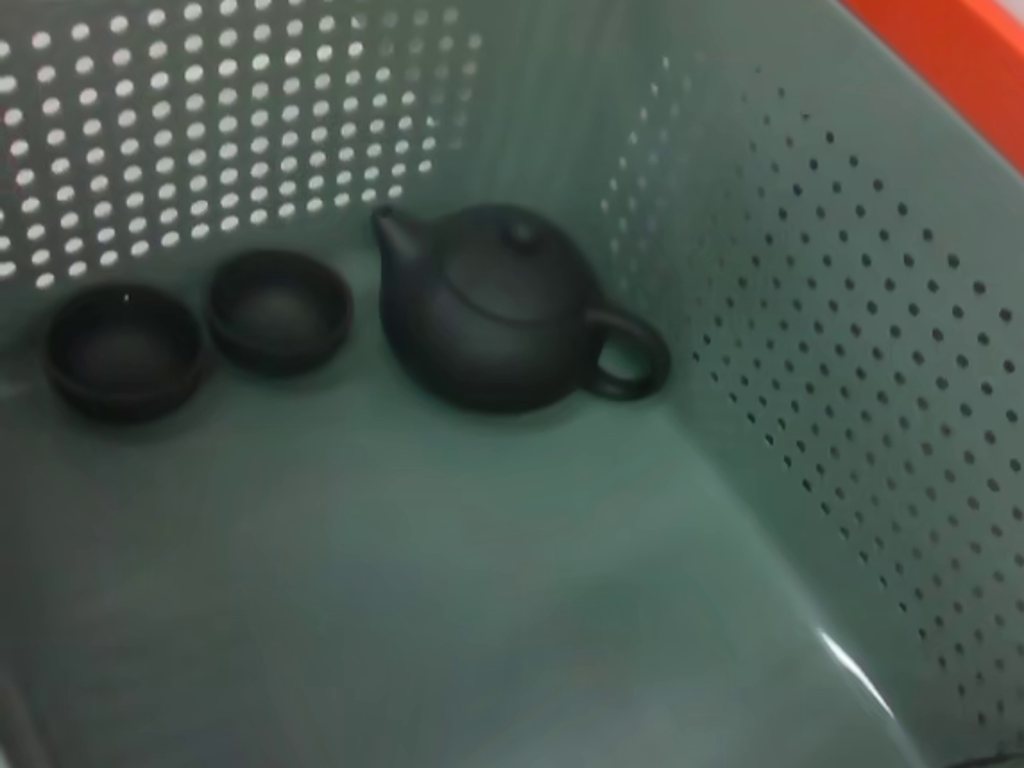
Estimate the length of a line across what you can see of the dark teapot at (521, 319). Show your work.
True size: about 7.0 cm
Endpoints: (521, 210), (521, 410)
Size in pixels = 410 - 210 = 200 px
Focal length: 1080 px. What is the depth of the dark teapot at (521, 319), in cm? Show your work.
Distance = focal length * true size / size in pixels = 1080 * 7.0 / 200 = 37.8 cm
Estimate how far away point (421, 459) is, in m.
0.38
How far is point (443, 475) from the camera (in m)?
0.38
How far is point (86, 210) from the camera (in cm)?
31.9
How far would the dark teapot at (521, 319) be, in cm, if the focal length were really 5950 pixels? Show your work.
Distance = focal length * true size / size in pixels = 5950 * 7.0 / 200 = 208.2 cm
